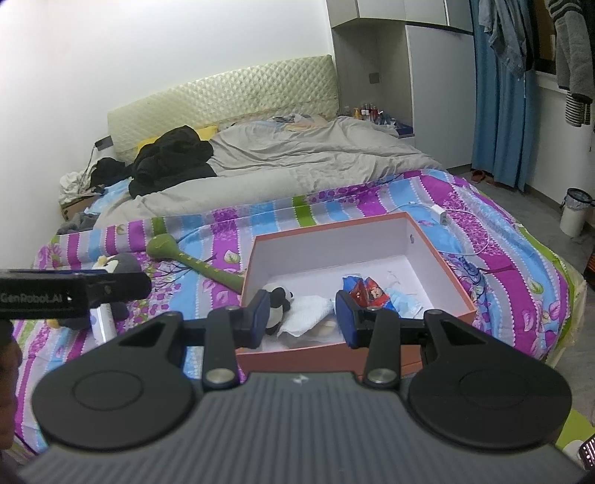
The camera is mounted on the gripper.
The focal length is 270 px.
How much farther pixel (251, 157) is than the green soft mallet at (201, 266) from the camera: 51.3 cm.
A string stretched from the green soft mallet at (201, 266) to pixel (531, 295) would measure 78.8 cm.
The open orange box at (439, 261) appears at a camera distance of 43.5 cm.
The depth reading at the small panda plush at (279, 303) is 46.3 cm.
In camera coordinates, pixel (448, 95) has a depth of 181.2 cm.
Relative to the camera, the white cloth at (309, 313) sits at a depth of 47.8 cm.
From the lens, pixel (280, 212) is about 84.8 cm away.
